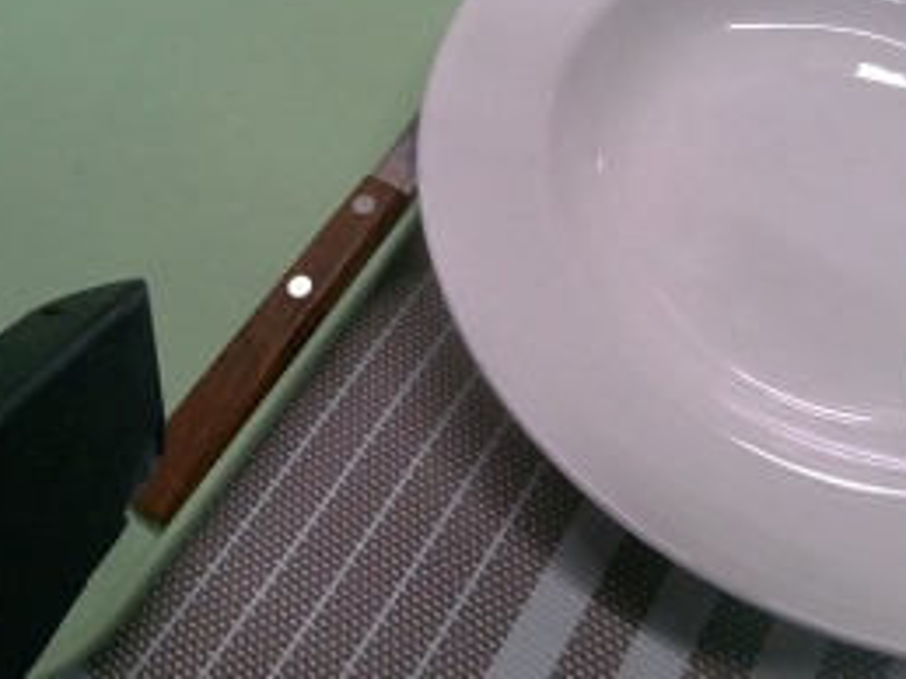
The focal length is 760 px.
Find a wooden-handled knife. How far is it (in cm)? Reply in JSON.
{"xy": [225, 397], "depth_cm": 17.7}
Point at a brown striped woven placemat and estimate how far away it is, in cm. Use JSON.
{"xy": [400, 551], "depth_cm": 17.0}
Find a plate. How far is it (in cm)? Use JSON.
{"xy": [816, 75], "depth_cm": 21.3}
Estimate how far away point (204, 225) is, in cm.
21.4
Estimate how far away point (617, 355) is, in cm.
16.1
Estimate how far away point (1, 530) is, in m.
0.062
